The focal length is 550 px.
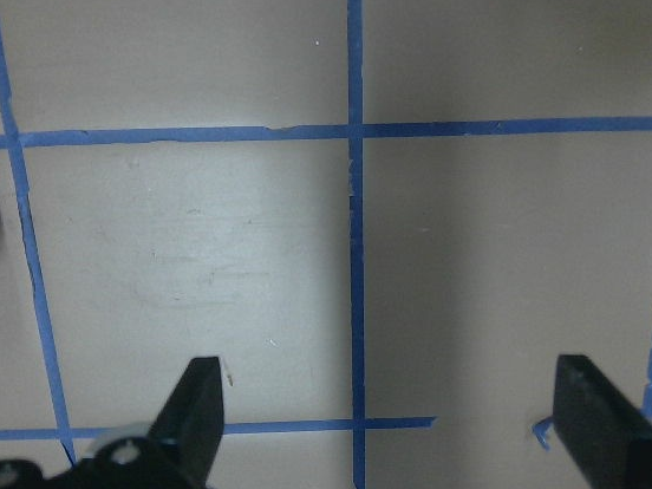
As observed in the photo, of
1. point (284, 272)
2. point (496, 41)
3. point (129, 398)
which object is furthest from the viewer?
point (129, 398)

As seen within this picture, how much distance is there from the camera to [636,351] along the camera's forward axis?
0.434 meters

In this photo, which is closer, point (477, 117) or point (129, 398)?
point (477, 117)

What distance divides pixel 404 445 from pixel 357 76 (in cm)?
29.9

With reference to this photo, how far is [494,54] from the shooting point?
36.9 centimetres

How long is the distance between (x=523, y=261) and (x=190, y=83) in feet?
0.895

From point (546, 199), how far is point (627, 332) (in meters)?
0.133

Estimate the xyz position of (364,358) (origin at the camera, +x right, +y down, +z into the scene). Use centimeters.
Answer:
(3.0, 9.0, 43.7)

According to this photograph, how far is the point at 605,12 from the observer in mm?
359

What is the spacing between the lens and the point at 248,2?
361 millimetres

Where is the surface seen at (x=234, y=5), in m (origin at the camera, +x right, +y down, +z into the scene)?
(-0.060, -0.157, 0.361)

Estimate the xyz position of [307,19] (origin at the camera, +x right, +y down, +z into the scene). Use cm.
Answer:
(-1.2, -14.9, 36.3)

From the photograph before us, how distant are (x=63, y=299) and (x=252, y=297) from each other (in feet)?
0.464

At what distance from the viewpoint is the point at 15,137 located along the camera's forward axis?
1.273ft

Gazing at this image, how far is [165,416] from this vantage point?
0.377 feet

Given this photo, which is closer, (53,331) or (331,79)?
(331,79)

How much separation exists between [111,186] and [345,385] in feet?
0.764

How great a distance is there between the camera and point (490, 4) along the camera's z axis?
0.359m

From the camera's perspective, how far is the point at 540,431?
45.6cm

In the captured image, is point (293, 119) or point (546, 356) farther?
point (546, 356)

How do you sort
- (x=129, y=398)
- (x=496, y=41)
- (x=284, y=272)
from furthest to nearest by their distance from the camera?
(x=129, y=398), (x=284, y=272), (x=496, y=41)

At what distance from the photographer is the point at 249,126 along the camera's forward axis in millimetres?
385

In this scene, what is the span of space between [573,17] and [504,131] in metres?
0.086
